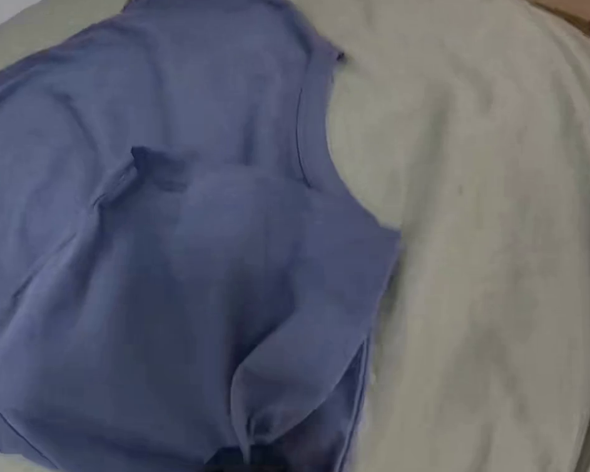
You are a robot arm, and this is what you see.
Give me the depth of the spot at (395, 78). [millimeters] 257
Need the farther of the spot at (181, 38) and the spot at (521, 111) from the camera. spot at (181, 38)
How far does the spot at (57, 34) lie from the point of view of this shot? [millimeters] 431
Which is farther from the spot the photo was taken from, the spot at (61, 114) or the spot at (306, 19)? spot at (306, 19)
Guess how far the spot at (434, 39) is from the lens. [millimeters] 290
How far is the spot at (434, 39) located from the spot at (61, 114)? [millimeters] 337
How far from the spot at (306, 19) is the spot at (521, 111)? [millimeters] 209
